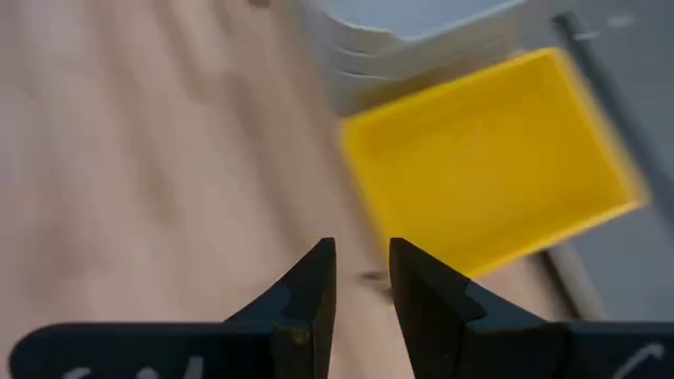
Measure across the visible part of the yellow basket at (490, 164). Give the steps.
True size ≈ 12.2 cm
Edge pixels: (455, 81), (526, 253)
Apparent size = √((526 − 455)² + (253 − 81)²) = 186 px
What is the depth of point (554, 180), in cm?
26.6
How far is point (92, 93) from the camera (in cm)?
43.1
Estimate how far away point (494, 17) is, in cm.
20.3
